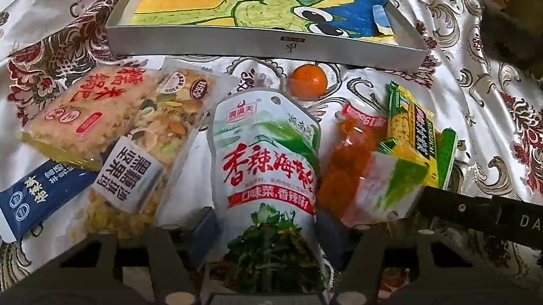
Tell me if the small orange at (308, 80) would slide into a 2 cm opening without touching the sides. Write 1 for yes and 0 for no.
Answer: 0
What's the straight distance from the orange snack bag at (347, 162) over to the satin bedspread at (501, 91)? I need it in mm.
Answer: Straight line: 344 mm.
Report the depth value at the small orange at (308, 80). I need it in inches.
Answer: It's roughly 10.0 in from the lens.
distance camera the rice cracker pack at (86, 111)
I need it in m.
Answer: The camera is 0.162 m from the rice cracker pack at (86, 111).
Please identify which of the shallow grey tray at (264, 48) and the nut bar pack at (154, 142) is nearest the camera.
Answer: Pretty sure it's the nut bar pack.
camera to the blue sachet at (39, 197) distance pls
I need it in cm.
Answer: It's about 13.1 cm away.
